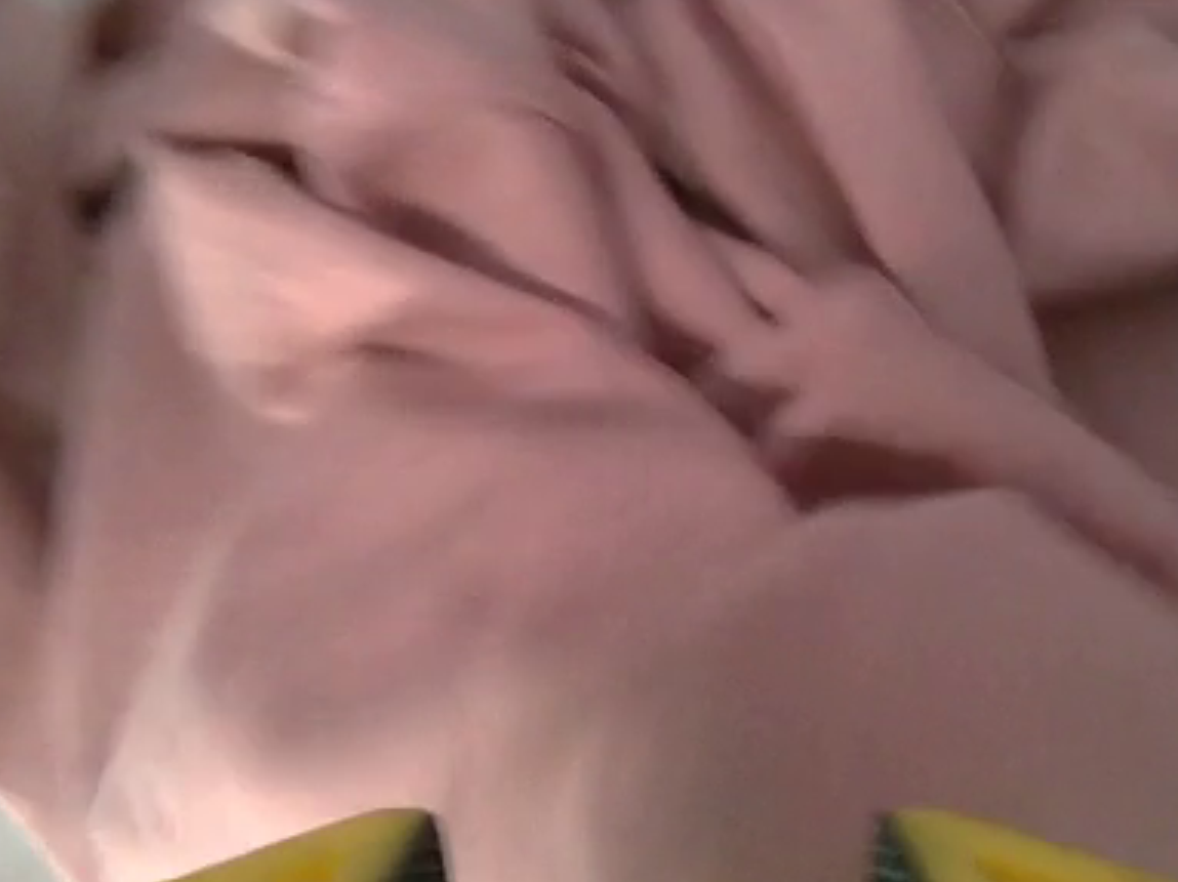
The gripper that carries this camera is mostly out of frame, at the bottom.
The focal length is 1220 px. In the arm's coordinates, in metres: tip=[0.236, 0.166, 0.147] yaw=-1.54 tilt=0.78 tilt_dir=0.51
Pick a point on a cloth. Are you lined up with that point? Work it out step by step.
Cloth: pixel (684, 385)
Where the gripper would land, going straight down: (802, 821)
Offset right in the picture ≈ -0.022 m
Offset up in the picture ≈ 0.055 m
Picture right, in the arm's axes = (cos(yaw), sin(yaw)) = (cos(-1.54), sin(-1.54)) = (0.031, -1.000)
Picture up, in the arm's axes = (-sin(yaw), cos(yaw)) = (1.000, 0.031)
Move = offset right * picture right + offset up * picture up = -0.022 * (0.031, -1.000) + 0.055 * (1.000, 0.031) = (0.054, 0.024) m
New position = tip + move = (0.236, 0.166) + (0.054, 0.024) = (0.290, 0.190) m
Length of the move = sqrt(0.054^2 + 0.024^2) = 0.059 m
Lined up (within 0.02 m)? 0.059 >= 0.02, so no
